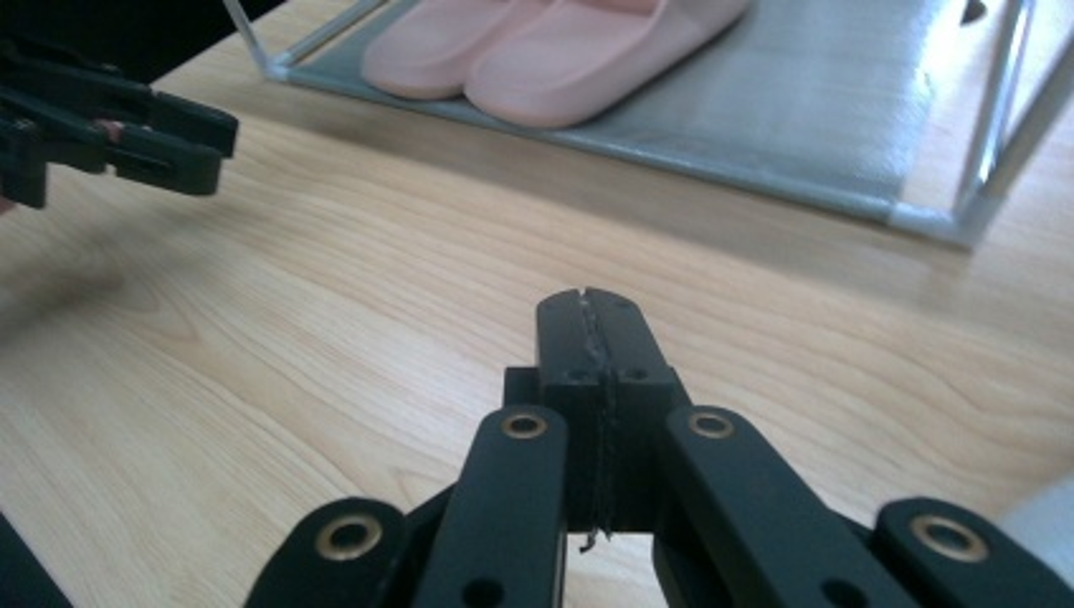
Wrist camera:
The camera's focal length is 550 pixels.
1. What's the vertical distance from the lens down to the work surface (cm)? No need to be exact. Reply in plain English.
It's 20 centimeters up.
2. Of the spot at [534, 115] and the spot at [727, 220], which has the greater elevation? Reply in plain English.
It's the spot at [534, 115].
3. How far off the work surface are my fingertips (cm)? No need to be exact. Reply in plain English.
The tips are 10 centimeters up.
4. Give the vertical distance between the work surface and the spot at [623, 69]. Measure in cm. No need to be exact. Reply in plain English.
Its height is 3 centimeters.
